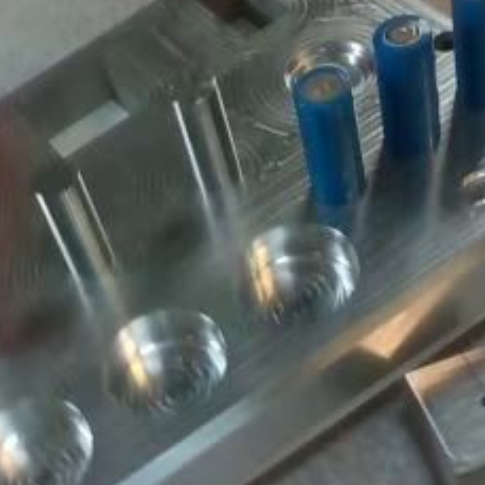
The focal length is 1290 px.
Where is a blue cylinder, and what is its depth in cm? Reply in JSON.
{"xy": [322, 94], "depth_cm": 39.9}
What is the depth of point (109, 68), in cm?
51.1
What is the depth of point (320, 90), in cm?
40.1
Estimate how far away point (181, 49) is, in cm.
49.9
